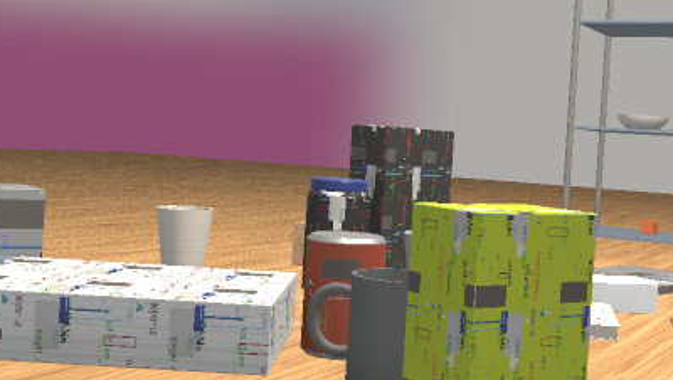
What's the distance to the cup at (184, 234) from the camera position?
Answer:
About 1332 mm.
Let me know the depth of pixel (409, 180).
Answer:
About 1337 mm.
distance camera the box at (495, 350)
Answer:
About 560 mm.
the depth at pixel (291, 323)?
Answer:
About 1025 mm.
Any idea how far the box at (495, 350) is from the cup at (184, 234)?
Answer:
About 824 mm.
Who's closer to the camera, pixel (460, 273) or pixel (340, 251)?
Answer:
Pixel (460, 273).
